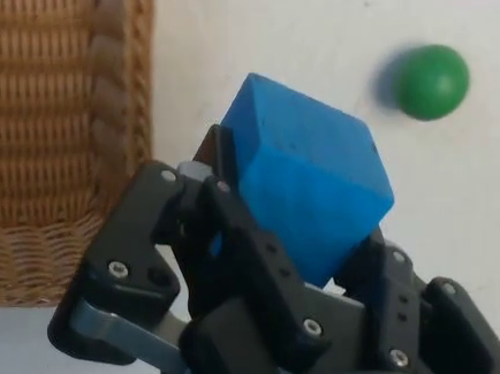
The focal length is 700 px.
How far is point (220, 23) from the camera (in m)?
0.411
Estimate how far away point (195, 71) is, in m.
0.426
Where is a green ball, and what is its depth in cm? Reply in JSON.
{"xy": [430, 81], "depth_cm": 40.0}
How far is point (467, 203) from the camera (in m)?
0.497
